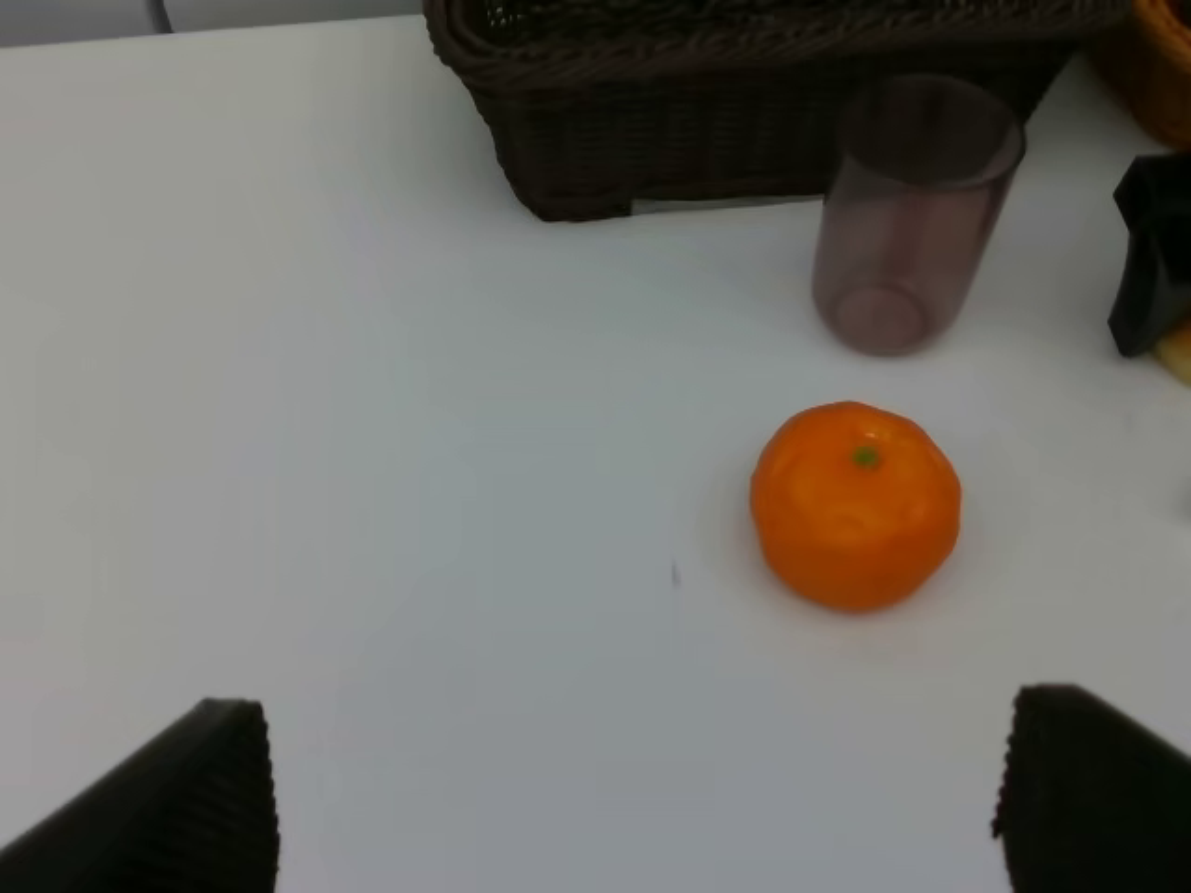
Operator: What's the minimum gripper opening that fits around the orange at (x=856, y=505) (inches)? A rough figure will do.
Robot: 3 inches
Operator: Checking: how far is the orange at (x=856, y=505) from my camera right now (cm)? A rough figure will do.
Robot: 39 centimeters
